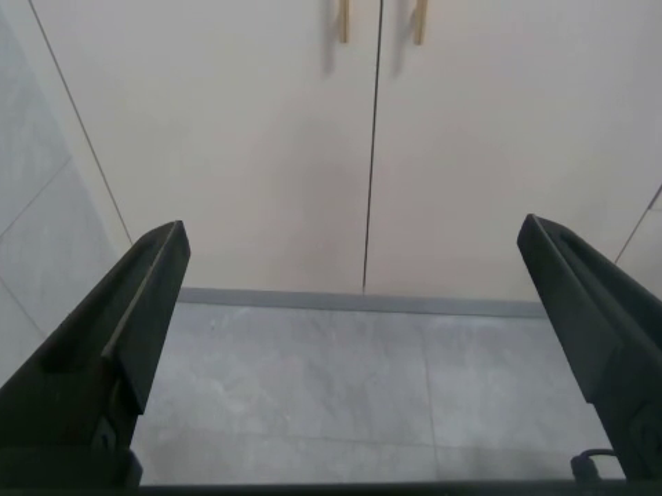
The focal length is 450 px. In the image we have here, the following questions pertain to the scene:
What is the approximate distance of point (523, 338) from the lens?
0.874m

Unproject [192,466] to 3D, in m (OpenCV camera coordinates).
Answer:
(-0.225, 0.354, 0.712)

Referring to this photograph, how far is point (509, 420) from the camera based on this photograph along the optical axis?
76.5 centimetres

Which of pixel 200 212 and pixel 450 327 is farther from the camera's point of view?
pixel 450 327

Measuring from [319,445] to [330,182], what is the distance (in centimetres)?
43.4

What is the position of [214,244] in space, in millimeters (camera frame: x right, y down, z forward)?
(-192, -6, 731)

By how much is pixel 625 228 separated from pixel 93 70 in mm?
763

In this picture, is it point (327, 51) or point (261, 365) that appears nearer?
point (327, 51)

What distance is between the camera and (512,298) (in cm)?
80.2

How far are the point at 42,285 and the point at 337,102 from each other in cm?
44.6

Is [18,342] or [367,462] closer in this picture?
[18,342]

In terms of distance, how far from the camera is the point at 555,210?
656mm

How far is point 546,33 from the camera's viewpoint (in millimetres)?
486

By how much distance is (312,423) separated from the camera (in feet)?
2.500

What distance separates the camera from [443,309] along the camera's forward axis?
89.7cm

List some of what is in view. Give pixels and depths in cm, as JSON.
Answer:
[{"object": "double cabinet doors", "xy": [374, 138], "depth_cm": 58.5}]

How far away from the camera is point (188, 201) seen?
0.670 meters

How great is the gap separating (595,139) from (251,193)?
46.3 cm
